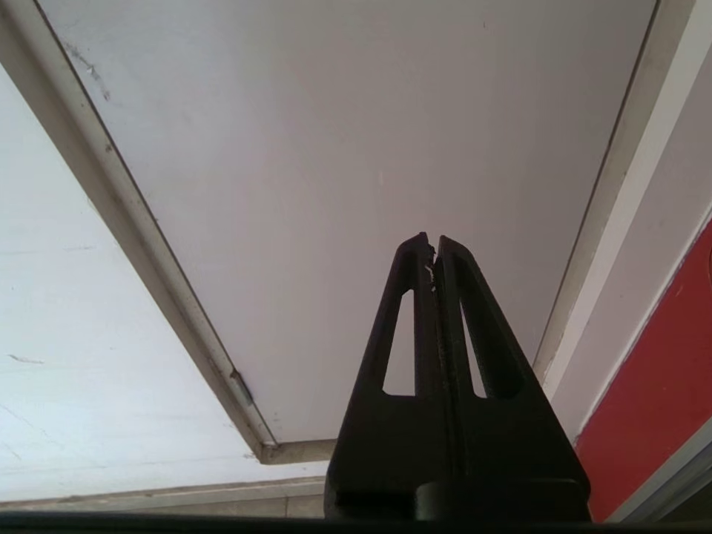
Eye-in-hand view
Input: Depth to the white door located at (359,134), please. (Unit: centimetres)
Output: Estimated at 48.9 cm.
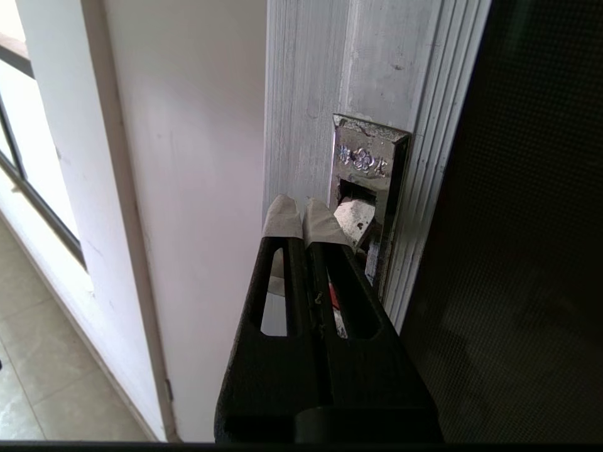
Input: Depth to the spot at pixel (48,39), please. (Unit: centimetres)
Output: Estimated at 72.6 cm.
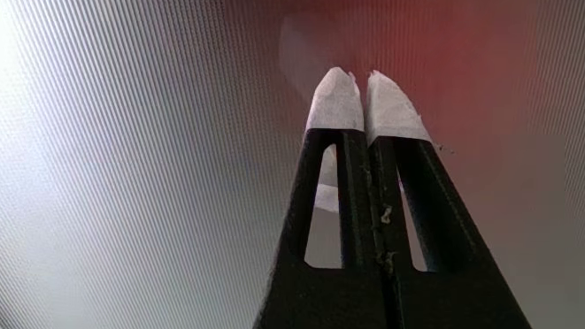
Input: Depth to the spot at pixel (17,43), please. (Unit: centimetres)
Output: Estimated at 32.3 cm.
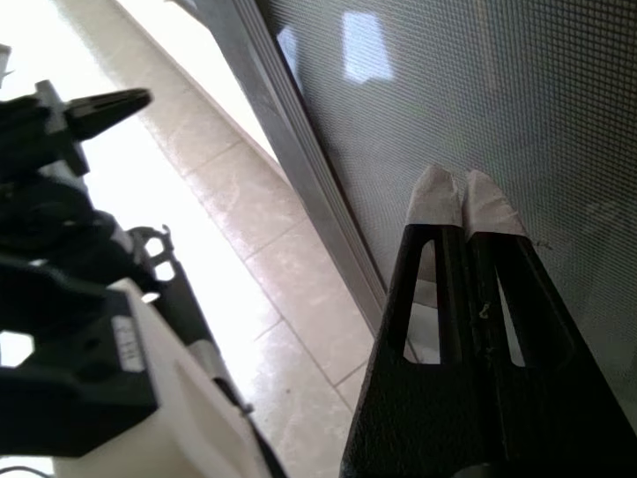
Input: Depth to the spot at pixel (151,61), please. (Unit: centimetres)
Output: Estimated at 333.4 cm.
